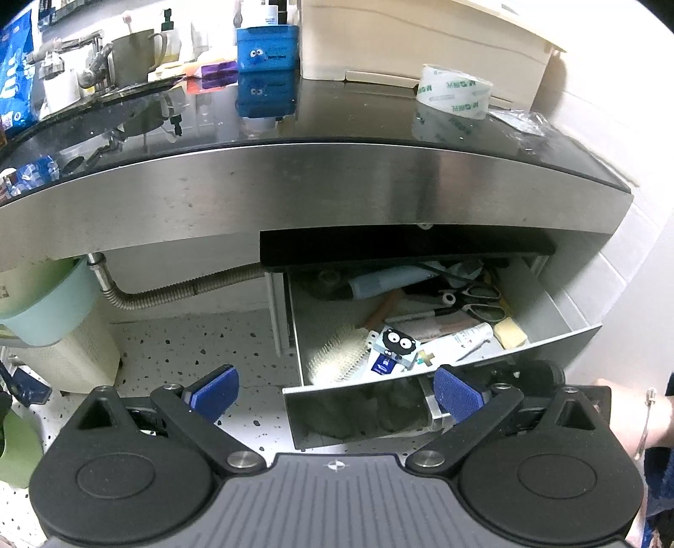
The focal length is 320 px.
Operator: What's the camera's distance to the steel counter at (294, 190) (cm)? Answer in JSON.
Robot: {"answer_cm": 21.9}
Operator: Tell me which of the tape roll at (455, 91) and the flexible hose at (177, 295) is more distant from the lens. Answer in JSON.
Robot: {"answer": "flexible hose"}
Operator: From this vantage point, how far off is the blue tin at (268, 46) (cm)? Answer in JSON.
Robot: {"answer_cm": 36.5}
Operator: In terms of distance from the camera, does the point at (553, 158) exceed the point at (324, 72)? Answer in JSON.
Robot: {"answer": false}
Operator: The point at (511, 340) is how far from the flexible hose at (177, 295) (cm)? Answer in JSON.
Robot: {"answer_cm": 72.7}
